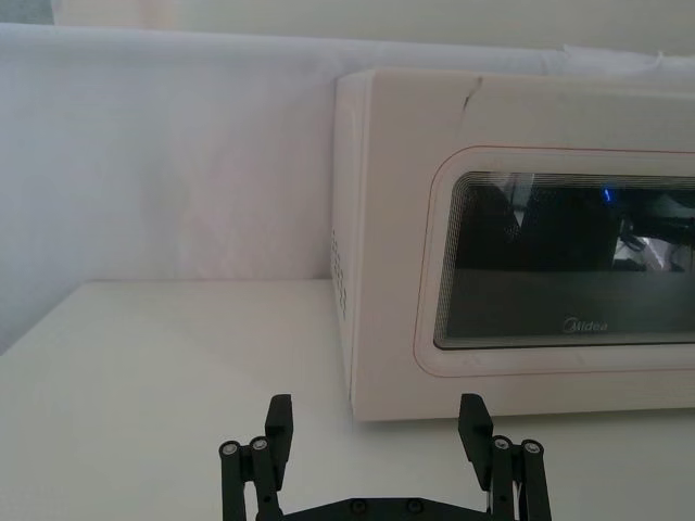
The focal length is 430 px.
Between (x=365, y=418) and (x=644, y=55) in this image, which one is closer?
(x=365, y=418)

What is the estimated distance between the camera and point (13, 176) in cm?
49.6

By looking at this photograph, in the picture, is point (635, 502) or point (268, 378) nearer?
point (635, 502)

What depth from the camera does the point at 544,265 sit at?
0.957ft

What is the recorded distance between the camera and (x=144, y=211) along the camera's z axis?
0.528 m

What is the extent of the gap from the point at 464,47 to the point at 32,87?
0.488 meters

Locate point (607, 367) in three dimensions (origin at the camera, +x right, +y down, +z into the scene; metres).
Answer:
(0.193, 0.080, 0.321)

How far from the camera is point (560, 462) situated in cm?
31.8

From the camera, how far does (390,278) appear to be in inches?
10.71

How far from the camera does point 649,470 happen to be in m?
0.315

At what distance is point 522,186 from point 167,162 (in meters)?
0.413

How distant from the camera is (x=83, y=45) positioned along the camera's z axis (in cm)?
45.9

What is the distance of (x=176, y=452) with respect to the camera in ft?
1.034

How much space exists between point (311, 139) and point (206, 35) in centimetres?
15.8

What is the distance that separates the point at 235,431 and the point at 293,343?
125mm

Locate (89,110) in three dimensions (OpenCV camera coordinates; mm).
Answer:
(-294, -169, 480)

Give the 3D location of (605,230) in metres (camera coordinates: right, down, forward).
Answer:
(0.171, -0.020, 0.287)

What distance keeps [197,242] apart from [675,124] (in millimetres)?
493

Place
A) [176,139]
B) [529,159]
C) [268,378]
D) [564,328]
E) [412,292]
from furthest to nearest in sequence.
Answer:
[176,139] > [268,378] > [564,328] > [412,292] > [529,159]

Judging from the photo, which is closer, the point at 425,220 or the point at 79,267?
the point at 425,220

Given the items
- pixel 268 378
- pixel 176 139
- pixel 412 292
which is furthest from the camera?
pixel 176 139

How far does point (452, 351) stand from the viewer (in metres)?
0.302

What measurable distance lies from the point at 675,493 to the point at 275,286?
1.433 feet
